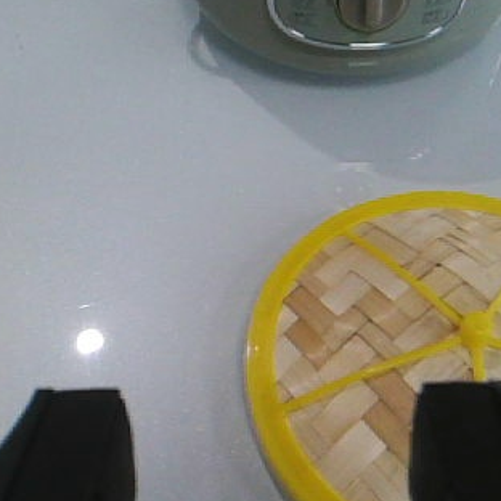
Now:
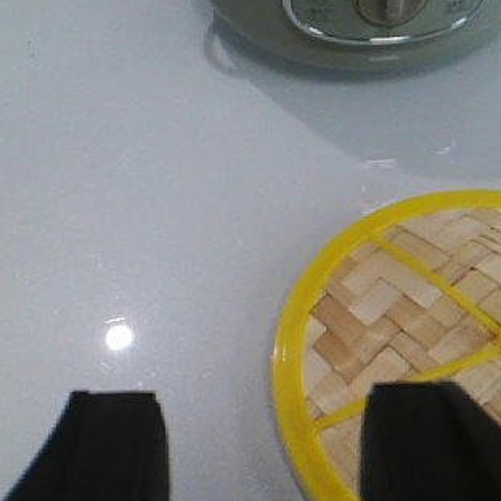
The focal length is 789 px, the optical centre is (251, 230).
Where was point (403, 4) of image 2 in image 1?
[382, 11]
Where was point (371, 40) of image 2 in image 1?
[351, 45]
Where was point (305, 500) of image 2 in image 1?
[273, 479]
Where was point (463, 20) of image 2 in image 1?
[438, 29]
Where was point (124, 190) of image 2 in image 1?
[107, 180]
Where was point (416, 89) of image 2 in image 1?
[392, 94]
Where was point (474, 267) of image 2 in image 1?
[440, 263]
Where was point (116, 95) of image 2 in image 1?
[102, 88]
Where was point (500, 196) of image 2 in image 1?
[467, 198]
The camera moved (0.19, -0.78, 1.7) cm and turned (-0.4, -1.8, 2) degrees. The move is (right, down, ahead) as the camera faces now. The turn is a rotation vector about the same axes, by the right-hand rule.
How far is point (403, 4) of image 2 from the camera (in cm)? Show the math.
Match in image 1: (382, 11)
Lens distortion: small
Corrected for the turn = (382, 11) rotated by (0.4, 1.8, -2) degrees = (400, -1)
Parallax in y = -1 - 4 = -5 px, too small to triangulate
Depth ≈ 45.3 cm
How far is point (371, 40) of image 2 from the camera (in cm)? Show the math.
Match in image 1: (351, 45)
Lens distortion: small
Corrected for the turn = (351, 45) rotated by (0.4, 1.8, -2) degrees = (370, 35)
Parallax in y = 35 - 40 = -5 px, too small to triangulate
Depth ≈ 47.4 cm
